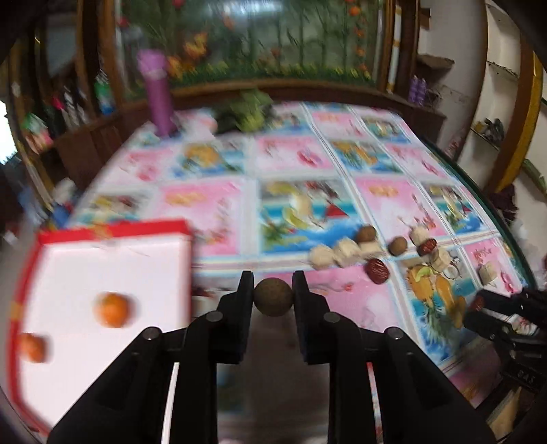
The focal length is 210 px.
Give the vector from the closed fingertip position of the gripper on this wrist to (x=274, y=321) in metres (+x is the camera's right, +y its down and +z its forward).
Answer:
(0.003, 0.044, 0.028)

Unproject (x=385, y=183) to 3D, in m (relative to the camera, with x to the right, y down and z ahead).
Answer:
(0.180, -0.065, 0.293)

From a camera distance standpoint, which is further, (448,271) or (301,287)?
(448,271)

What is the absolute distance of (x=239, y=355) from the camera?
65 mm

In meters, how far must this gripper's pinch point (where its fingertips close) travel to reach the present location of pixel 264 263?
0.07

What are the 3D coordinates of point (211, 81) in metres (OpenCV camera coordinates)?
(-0.357, -0.856, 0.999)

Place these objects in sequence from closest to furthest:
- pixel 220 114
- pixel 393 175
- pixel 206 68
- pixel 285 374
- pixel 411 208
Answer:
pixel 285 374
pixel 411 208
pixel 393 175
pixel 220 114
pixel 206 68

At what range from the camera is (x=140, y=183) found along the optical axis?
0.964 feet

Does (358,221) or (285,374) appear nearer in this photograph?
(285,374)

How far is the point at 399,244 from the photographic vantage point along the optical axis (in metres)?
0.19

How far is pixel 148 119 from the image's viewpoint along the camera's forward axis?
102.4 centimetres

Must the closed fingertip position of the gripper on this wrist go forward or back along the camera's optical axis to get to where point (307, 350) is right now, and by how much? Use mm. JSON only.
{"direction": "back", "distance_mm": 65}

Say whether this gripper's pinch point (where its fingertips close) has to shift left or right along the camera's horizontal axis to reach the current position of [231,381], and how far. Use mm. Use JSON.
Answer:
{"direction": "left", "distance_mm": 29}

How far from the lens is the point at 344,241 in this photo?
18.6 centimetres

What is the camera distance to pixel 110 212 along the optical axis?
244mm

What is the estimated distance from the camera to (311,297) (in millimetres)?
96

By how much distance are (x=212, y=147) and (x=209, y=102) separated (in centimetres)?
91.3

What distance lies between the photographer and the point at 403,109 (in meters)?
1.06

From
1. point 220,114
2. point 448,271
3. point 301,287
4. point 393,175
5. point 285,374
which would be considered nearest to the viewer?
point 301,287

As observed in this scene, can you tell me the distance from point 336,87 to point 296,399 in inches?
55.05

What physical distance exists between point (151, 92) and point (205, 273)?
0.41m

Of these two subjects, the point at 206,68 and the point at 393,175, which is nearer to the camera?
the point at 393,175

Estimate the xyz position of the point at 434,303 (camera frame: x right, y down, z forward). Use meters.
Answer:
(0.169, 0.081, 0.158)

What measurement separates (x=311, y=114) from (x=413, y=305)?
483 mm

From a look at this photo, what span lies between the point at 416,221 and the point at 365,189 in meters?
0.09

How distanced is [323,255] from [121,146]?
4.834ft

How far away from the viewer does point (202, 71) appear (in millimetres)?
956
